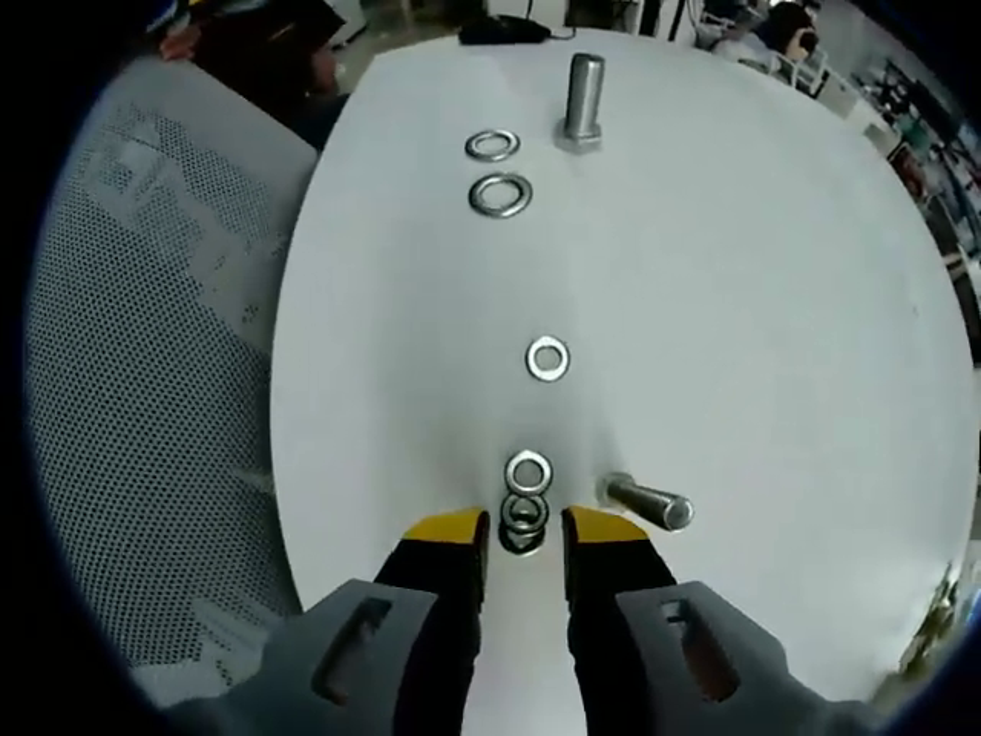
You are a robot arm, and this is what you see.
Need depth of the single washer @ (547, 359) from the camera.
About 138mm.

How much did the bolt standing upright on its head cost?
Can't tell from the photo

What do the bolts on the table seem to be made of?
Shiny silver metal

width of the single washer @ (547, 359)?
My estimate is 18mm.

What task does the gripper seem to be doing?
It seems to be picking up or sorting washers and bolts on a white table.

